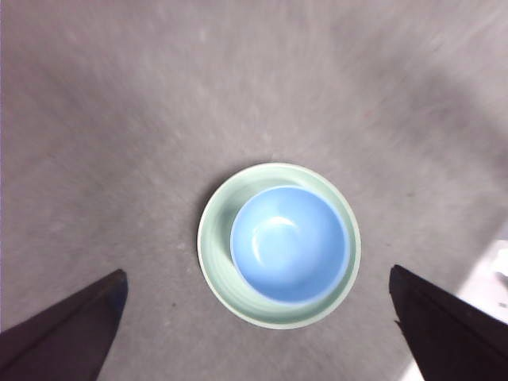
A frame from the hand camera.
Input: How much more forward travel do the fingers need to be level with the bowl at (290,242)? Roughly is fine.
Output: 30 cm
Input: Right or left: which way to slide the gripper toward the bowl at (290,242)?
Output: Right
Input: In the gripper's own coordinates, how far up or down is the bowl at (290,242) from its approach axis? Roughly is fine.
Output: Down 15 cm
